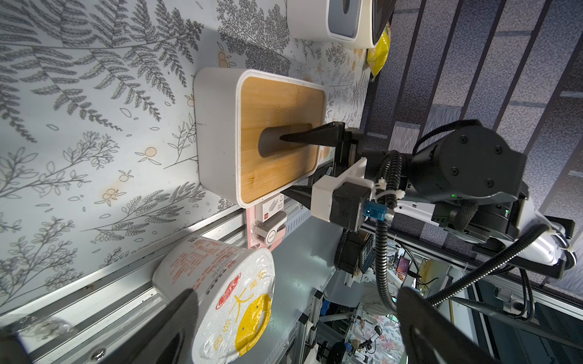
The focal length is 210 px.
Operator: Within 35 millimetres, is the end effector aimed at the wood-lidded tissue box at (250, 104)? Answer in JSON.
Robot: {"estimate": false}
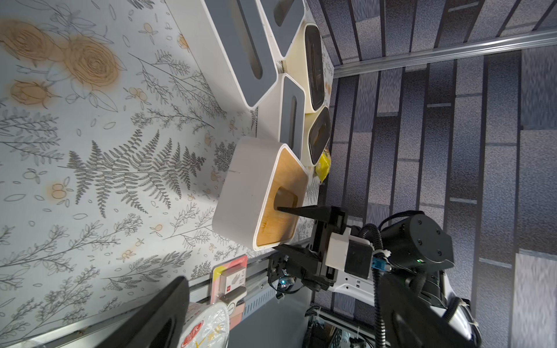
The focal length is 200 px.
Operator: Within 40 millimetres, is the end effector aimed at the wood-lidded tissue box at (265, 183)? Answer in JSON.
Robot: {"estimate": true}
